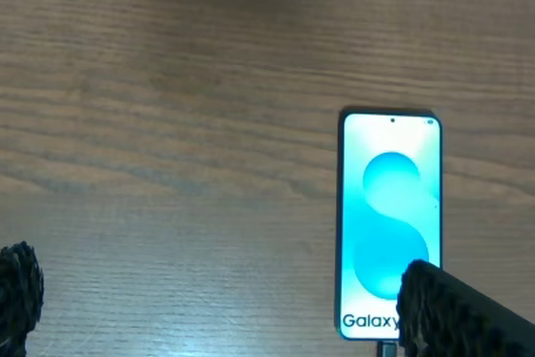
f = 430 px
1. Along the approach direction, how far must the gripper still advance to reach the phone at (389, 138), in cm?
20.3 centimetres.
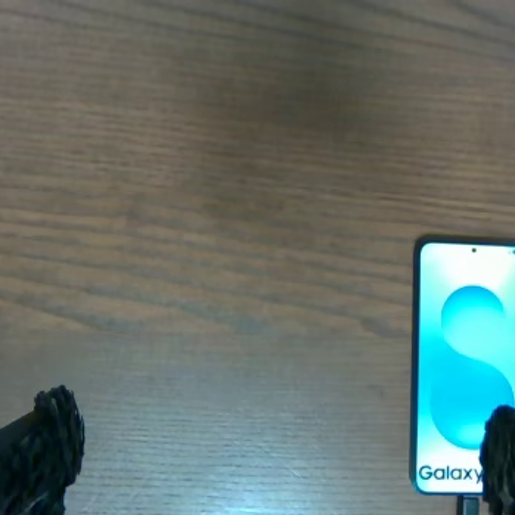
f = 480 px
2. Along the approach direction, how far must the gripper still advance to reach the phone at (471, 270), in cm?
20.3 centimetres.
